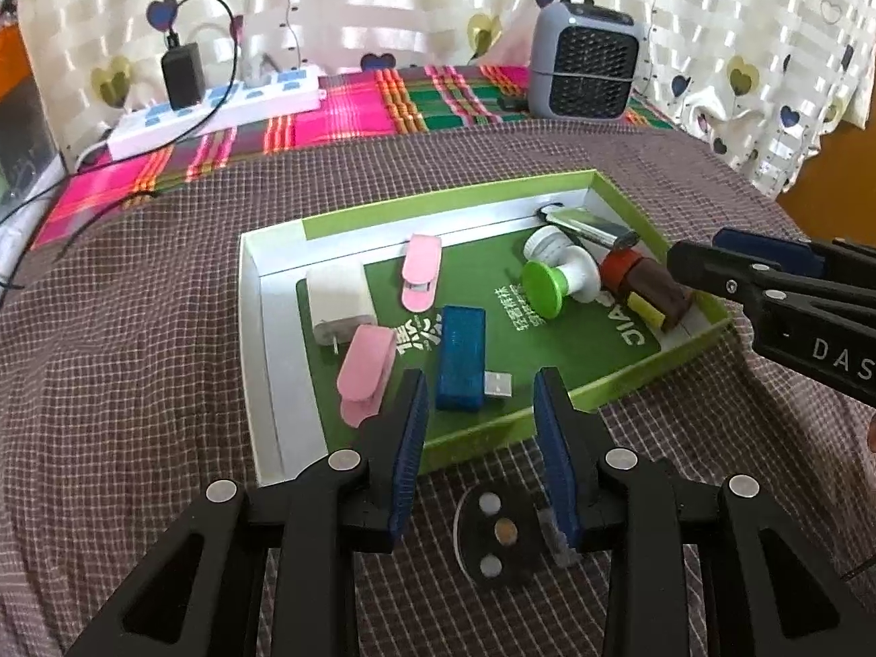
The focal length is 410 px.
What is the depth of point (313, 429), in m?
0.17
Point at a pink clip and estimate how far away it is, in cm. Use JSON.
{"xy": [420, 269], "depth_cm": 21.4}
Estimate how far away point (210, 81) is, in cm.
40.1
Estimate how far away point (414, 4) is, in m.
0.42
